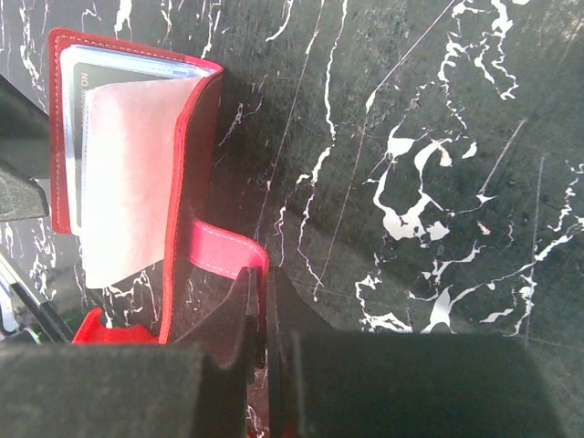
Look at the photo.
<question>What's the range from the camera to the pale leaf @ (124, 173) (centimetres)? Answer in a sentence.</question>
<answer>The pale leaf @ (124, 173) sits 15.5 cm from the camera.</answer>
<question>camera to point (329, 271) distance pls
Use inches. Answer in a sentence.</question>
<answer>In camera coordinates, point (329, 271) has a depth of 7.2 in.</answer>
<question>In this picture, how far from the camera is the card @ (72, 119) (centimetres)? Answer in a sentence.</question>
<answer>The distance between the lens and the card @ (72, 119) is 15.7 cm.</answer>
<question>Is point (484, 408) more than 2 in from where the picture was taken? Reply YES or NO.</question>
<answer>NO</answer>
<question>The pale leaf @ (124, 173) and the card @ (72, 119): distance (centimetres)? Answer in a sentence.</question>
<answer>The estimated distance from the card @ (72, 119) to the pale leaf @ (124, 173) is 3.3 cm.</answer>
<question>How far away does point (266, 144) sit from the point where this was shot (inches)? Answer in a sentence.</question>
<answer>The camera sees point (266, 144) at a depth of 7.2 in.</answer>
